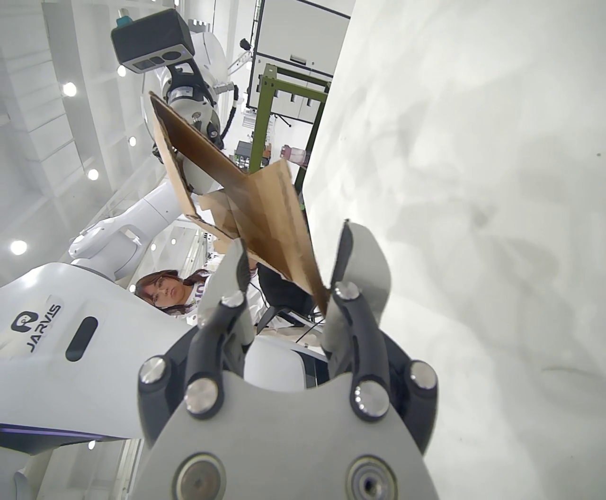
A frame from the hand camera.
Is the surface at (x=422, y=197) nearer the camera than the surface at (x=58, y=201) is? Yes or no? Yes
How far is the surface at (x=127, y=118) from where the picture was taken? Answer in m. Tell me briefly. Seen from the camera, the surface at (x=127, y=118) lies at a depth of 4.5 m.
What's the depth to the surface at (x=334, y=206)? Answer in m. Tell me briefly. Measured from the camera, the surface at (x=334, y=206) is 0.5 m away.
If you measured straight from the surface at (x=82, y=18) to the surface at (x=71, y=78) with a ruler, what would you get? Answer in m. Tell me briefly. Straight-line distance, the surface at (x=82, y=18) to the surface at (x=71, y=78): 1.0 m.
